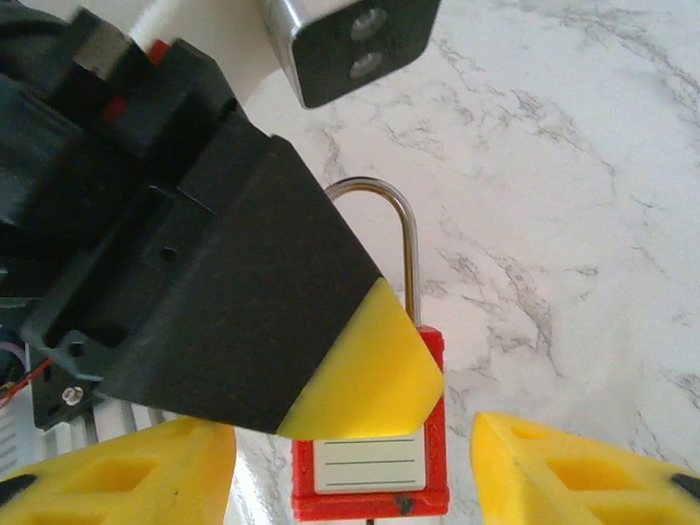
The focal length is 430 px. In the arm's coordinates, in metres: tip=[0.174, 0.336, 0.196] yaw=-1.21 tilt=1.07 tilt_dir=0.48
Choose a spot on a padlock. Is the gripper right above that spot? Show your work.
Padlock: pixel (392, 476)
Going straight down, the gripper lands at: (352, 432)
Error right in the picture ≈ 0.006 m
Error up in the picture ≈ -0.006 m
Picture right, in the arm's axes = (cos(yaw), sin(yaw)) = (cos(-1.21), sin(-1.21)) = (0.353, -0.936)
Picture up, in the arm's axes = (-sin(yaw), cos(yaw)) = (0.936, 0.353)
Move = error right × picture right + error up × picture up = 0.006 × (0.353, -0.936) + (-0.006) × (0.936, 0.353) = (-0.003, -0.008) m
New position = tip + move = (0.174, 0.336) + (-0.003, -0.008) = (0.171, 0.328) m
Distance to move = √((-0.003)² + (-0.008)²) = 0.009 m
Lined up (within 0.02 m)? 0.009 < 0.02, so yes
